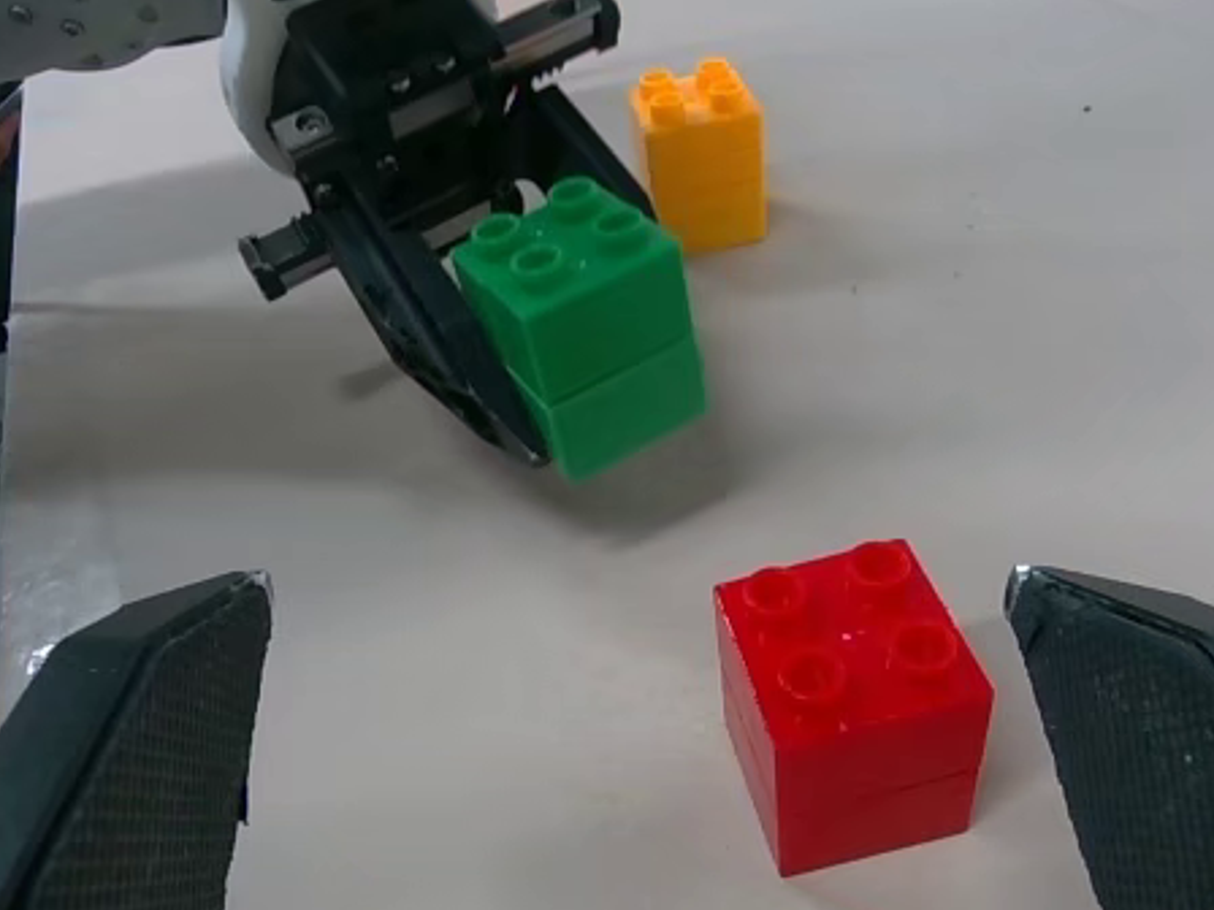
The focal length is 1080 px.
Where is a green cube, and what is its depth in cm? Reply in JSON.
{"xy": [573, 285], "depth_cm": 17.8}
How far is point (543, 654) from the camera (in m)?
0.198
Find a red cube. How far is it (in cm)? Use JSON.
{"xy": [857, 697], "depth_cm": 13.8}
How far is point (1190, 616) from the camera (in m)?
0.080
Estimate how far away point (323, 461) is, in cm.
25.4
